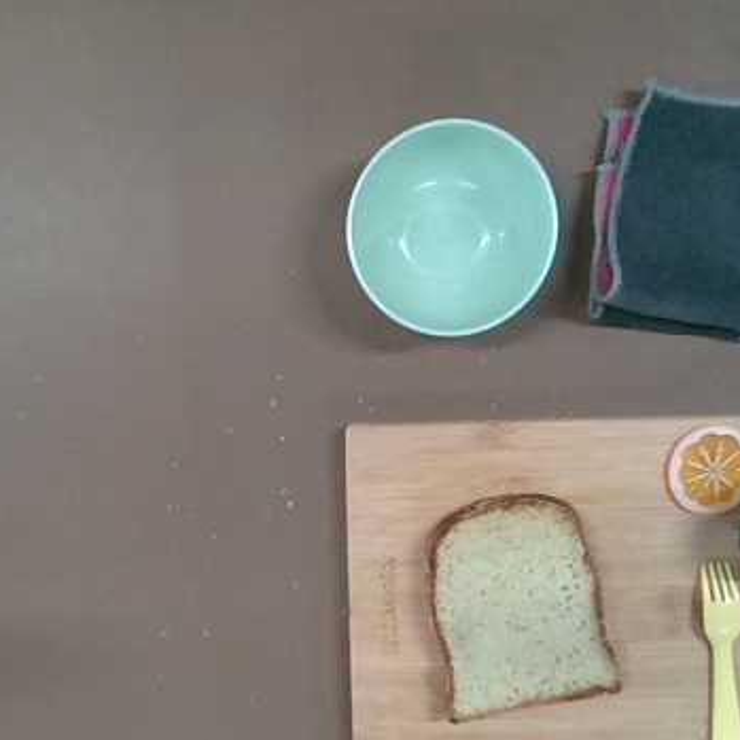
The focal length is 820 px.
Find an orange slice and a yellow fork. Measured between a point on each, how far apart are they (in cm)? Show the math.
Orange slice: pixel (711, 465), depth ≈ 51.8 cm
Yellow fork: pixel (721, 596), depth ≈ 52.8 cm
Gap across the image ≈ 8.6 cm
Depth gap = 52.8 − 51.8 = 1.0 cm
Straight-line distance = √(gap across the image² + depth gap²) = √(8.6² + 1.0²) = 8.7 cm
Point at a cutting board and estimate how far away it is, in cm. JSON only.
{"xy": [410, 471], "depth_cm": 53.0}
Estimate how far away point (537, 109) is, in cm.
50.1
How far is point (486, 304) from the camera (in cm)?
48.6
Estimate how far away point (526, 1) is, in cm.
49.1
